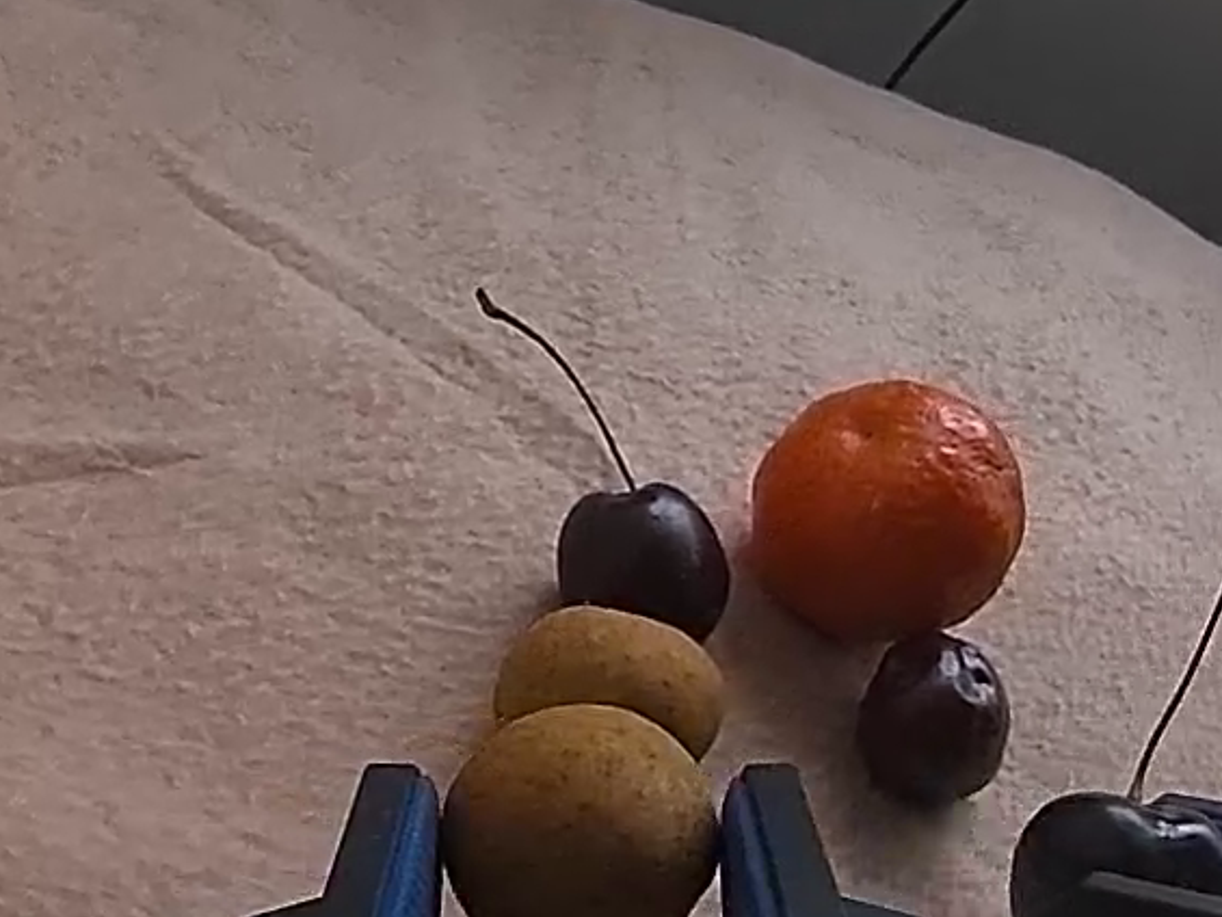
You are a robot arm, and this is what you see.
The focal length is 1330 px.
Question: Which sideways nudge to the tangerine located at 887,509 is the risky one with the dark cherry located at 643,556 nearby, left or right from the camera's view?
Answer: left

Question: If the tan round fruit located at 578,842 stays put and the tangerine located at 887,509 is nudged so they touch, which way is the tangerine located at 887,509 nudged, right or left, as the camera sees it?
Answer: left

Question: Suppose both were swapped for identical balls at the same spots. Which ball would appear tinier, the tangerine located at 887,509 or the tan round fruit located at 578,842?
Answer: the tangerine

